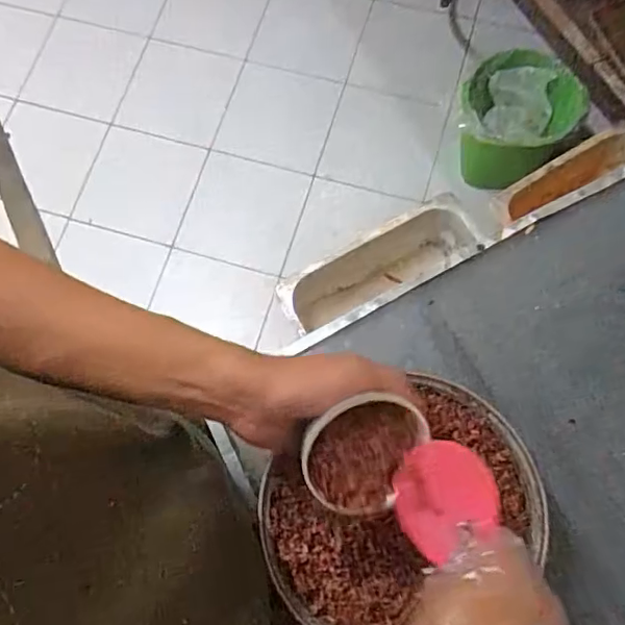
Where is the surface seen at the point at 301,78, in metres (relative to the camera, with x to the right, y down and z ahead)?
(-0.033, -0.700, 1.794)

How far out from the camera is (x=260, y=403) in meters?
0.41

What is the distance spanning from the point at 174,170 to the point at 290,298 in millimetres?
938

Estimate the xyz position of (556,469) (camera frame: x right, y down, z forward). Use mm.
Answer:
(258, 166, 633)

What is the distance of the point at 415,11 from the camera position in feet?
6.04

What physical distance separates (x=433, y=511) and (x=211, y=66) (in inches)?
67.23

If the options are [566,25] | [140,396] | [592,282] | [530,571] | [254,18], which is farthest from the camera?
[254,18]

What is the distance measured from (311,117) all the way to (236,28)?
0.37 m

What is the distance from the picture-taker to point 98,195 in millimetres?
1714

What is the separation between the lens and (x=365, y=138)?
1804 mm

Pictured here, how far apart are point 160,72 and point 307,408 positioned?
1.69 meters

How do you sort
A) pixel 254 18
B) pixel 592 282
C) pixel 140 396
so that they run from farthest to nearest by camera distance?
pixel 254 18, pixel 592 282, pixel 140 396

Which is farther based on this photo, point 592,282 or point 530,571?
point 592,282

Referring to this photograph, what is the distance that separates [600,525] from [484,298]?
264 mm

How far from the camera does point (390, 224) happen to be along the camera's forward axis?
3.147 ft

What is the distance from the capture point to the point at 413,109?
174.8 centimetres

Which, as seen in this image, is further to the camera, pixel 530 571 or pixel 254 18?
pixel 254 18

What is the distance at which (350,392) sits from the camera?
417 mm

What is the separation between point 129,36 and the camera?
1.89m

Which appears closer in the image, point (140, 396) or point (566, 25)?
point (140, 396)

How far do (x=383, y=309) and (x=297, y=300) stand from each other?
37.5 cm

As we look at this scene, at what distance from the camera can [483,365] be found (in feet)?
2.15

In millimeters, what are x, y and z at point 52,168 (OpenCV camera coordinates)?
(-762, -423, 1758)
